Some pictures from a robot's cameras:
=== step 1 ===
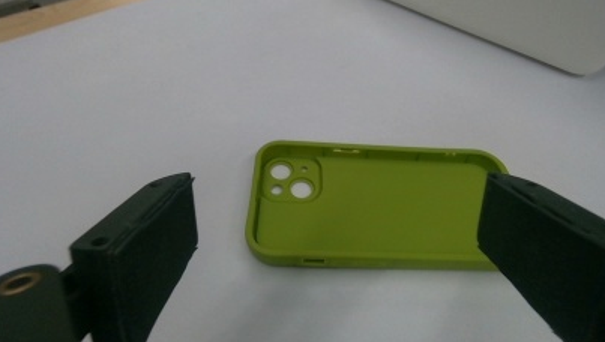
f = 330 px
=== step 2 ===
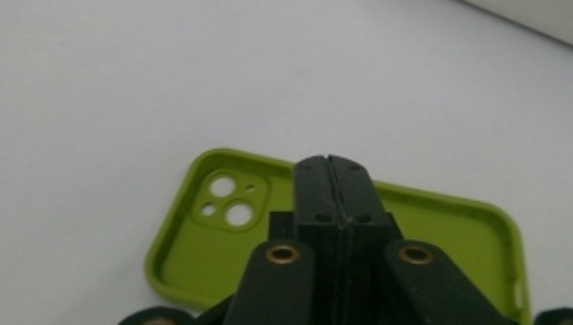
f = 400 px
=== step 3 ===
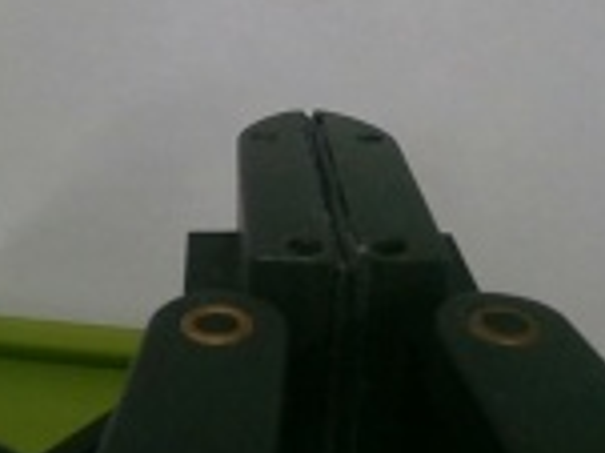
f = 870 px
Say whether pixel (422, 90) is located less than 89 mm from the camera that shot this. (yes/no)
No.

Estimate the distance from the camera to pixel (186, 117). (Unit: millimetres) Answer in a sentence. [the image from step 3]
That's 136 mm.

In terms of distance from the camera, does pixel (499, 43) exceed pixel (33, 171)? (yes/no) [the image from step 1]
Yes.

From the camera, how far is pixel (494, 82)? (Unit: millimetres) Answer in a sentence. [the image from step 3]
That's 144 mm.

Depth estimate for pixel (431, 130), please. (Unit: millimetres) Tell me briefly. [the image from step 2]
224 mm or so.

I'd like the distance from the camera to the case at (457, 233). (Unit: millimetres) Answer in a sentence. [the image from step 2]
It's 186 mm away.

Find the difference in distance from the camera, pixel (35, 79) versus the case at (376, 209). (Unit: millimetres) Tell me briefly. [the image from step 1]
Estimated 59 mm.

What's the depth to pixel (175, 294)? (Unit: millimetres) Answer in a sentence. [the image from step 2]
I'd say 165 mm.

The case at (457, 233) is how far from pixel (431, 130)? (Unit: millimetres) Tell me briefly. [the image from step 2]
Somewhere around 63 mm.

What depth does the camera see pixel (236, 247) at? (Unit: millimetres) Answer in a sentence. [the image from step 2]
Its depth is about 181 mm.

